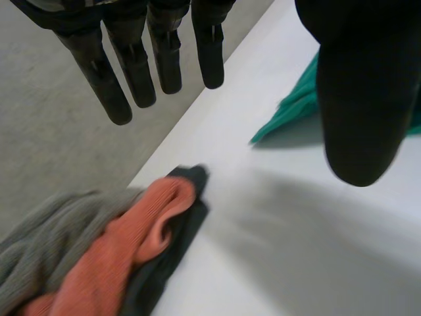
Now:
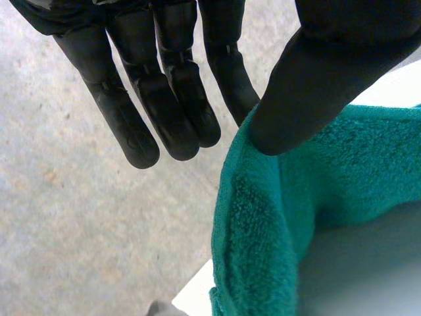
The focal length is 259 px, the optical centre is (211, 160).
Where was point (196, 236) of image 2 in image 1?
[135, 133]
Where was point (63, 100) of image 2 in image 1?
out of view
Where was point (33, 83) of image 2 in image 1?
out of view
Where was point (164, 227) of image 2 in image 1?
[98, 127]
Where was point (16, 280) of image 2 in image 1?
out of view
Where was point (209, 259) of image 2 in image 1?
[151, 155]
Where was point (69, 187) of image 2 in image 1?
out of view
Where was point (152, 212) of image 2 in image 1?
[83, 112]
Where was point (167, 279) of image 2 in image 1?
[111, 177]
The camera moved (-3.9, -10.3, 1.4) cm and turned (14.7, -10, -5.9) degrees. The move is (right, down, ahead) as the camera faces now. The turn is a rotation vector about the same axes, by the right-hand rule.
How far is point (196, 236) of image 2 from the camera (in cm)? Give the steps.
In image 1: (135, 133)
Lens distortion: small
Corrected for the turn = (135, 133) rotated by (-14.7, 10, 5.9) degrees = (182, 195)
Shift in y = 195 - 236 = -41 px
Pixels from centre = 195 - 160 = 35 px
Depth = (focal length * move down - pixels from centre * move ahead) / shift = (259 * (-10.3) - 35 * 1.4) / (-41) = (-2667.7 - 49) / (-41) = -2716.7 / (-41) = 66.3 cm
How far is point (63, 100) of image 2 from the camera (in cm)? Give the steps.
In image 1: out of view, so can't triangulate
Depth: about 59.6 cm
